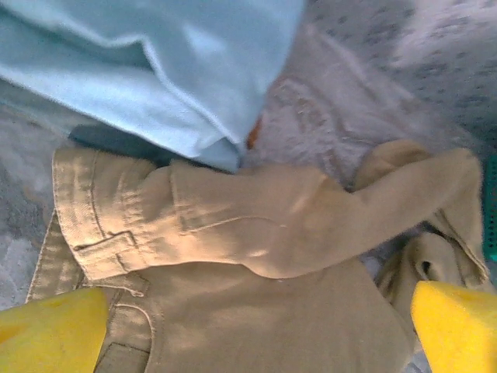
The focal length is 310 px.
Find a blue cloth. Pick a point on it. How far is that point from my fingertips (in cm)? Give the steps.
Where the fingertips would meet: pixel (256, 301), depth: about 9.3 cm
Blue cloth: pixel (178, 74), depth: about 21.5 cm
Ahead = object depth - fingertip depth = 21.5 - 9.3 = 12.2 cm
Right of the fingertips: about -5.3 cm
Down from the fingertips: about -11.5 cm
Total distance = sqrt(ahead^2 + right^2 + down^2) = sqrt(12.2^2 + (-5.3)^2 + (-11.5)^2) = 17.6 cm
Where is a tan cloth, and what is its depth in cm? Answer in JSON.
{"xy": [220, 311], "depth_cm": 30.9}
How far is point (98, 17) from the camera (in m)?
0.185
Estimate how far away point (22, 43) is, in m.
0.179
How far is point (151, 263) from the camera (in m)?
0.245
